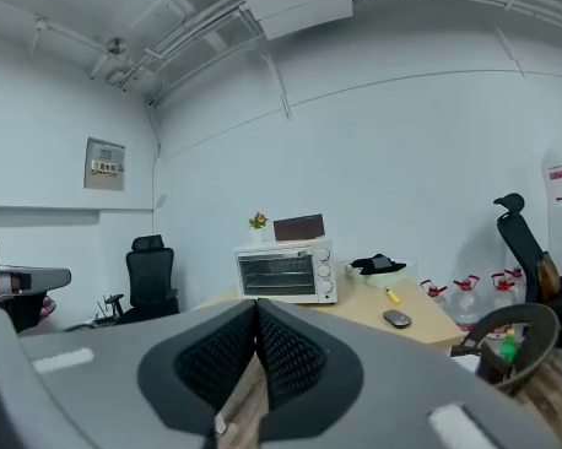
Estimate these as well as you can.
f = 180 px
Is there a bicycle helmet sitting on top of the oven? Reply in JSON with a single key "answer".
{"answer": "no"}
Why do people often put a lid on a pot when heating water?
A lid keeps the heat in, so the water boils faster and uses less energy.
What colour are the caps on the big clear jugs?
Red
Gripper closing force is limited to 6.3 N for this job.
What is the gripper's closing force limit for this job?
The closing force is limited to 6.3 N.
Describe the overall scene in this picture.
This is a wide-angle view of a room with plain pale walls and pipes along the ceiling. A small oven sits on a light wooden table along with a computer mouse and a few other items, and there are office chairs on both sides of the room. Large clear jugs stand on the floor to the right, and the gray gripper fills the foreground.
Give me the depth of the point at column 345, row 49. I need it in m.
Its depth is about 1.30 m.
